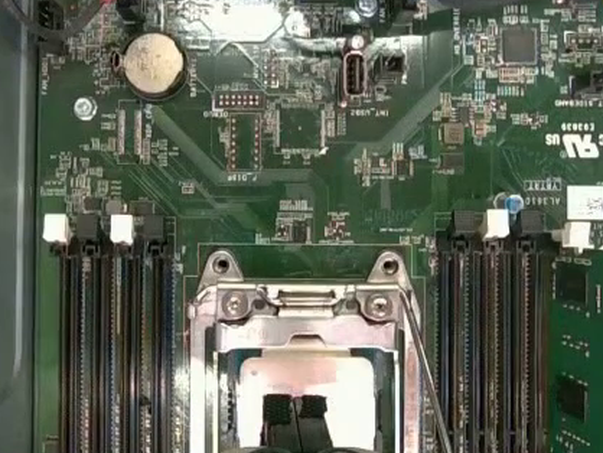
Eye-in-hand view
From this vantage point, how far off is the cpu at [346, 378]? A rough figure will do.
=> 0.18 meters
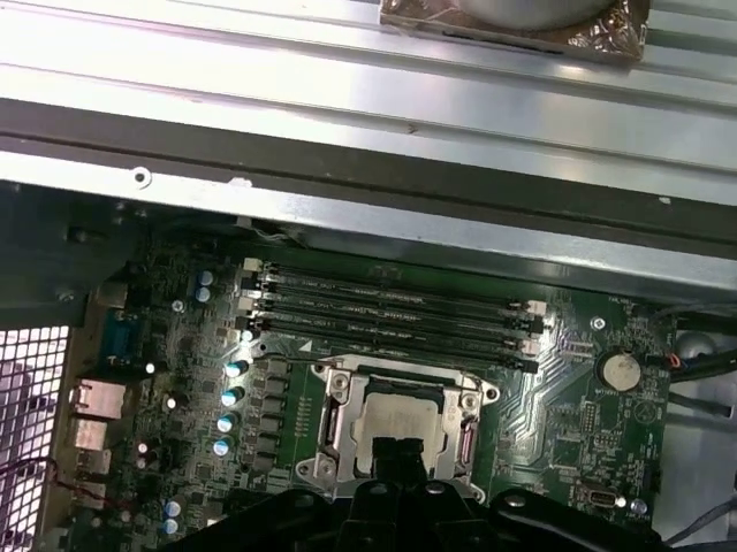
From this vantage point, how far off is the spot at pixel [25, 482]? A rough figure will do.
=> 0.20 meters
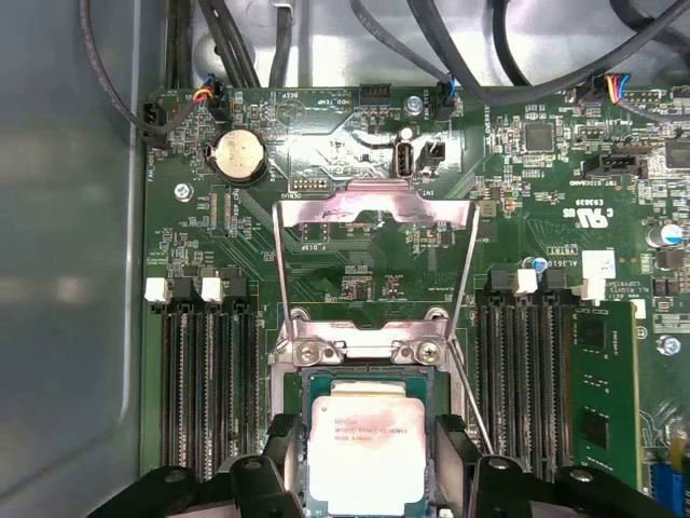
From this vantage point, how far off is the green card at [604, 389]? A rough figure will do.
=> 0.15 meters
